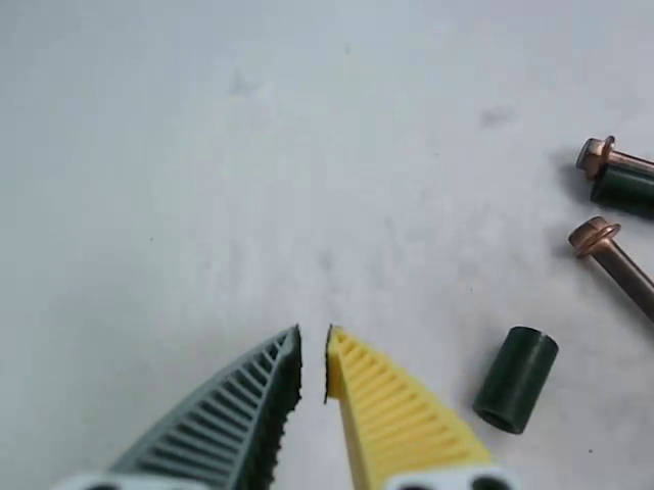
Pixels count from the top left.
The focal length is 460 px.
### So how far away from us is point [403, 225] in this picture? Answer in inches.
About 8.4 in from the camera.

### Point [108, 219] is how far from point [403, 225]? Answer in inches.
My estimate is 5.8 in.

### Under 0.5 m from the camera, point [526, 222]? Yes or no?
Yes.

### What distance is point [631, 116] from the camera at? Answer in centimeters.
Depth: 23.2 cm.

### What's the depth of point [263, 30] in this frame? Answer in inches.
I'd say 12.0 in.

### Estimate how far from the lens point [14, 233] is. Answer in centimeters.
23.6 cm or so.

